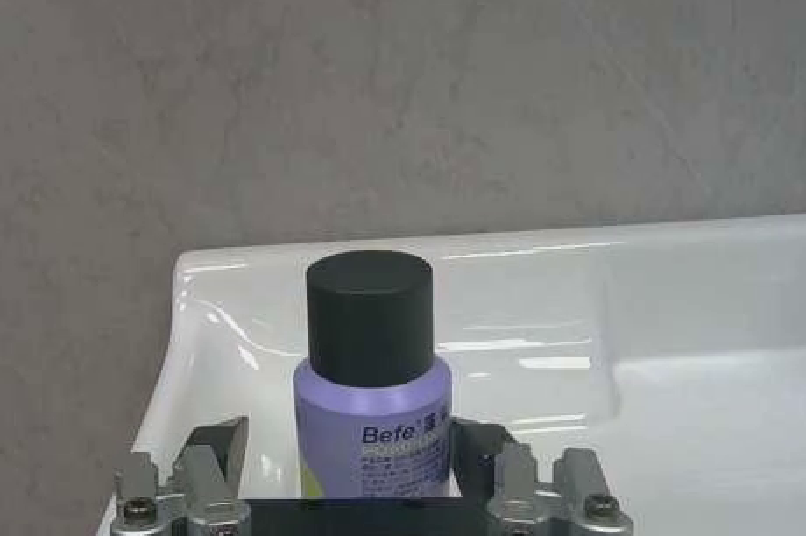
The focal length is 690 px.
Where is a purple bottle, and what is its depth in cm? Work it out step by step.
Location: (372, 389)
Endpoints: (295, 373), (449, 373)
Size in the image = 449 - 295 = 154 px
Real size: about 4.2 cm
Distance from the camera = focal length * real size / size in the image = 690 * 4.2 / 154 = 18.8 cm
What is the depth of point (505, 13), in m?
0.329
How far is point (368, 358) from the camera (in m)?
0.176
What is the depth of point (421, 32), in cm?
33.2
